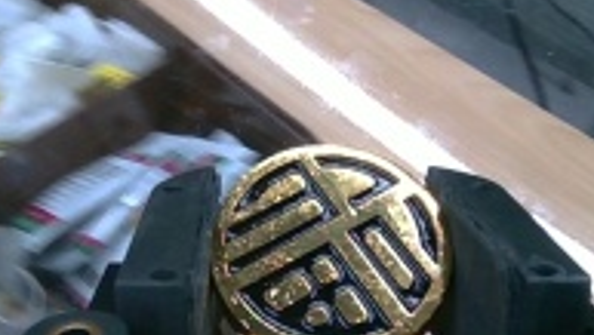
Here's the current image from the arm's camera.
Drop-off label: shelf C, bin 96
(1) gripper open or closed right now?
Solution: Partly open, jaws either side of a disc
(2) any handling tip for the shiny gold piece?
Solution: Hold by the rim, don't scratch the face
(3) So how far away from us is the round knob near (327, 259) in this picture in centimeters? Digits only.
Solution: 8.5
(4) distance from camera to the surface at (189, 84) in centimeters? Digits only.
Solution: 33.8
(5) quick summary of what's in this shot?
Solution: A round gold and black piece with a raised character-like design sits between two dark gripper jaws, with a light wood surface and blurry white packets behind.
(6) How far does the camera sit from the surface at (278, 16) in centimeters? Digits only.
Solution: 44.2
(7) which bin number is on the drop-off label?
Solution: The label says bin 96.
